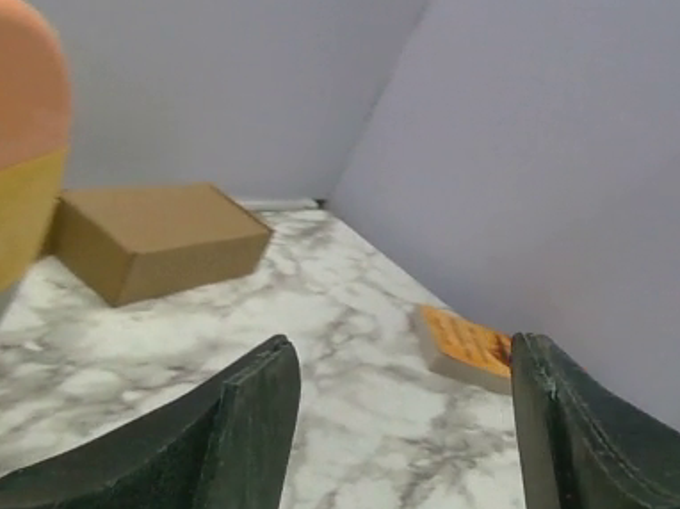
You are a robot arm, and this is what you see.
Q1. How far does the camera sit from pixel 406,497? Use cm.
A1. Maybe 53.4 centimetres.

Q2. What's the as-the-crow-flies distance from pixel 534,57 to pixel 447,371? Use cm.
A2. Close to 40.7 centimetres.

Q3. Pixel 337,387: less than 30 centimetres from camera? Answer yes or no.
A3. No.

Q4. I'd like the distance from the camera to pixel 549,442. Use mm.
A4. I'd say 94 millimetres.

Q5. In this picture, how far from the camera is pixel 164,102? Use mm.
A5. I'd estimate 709 millimetres.

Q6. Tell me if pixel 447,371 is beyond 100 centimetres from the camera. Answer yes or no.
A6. No.

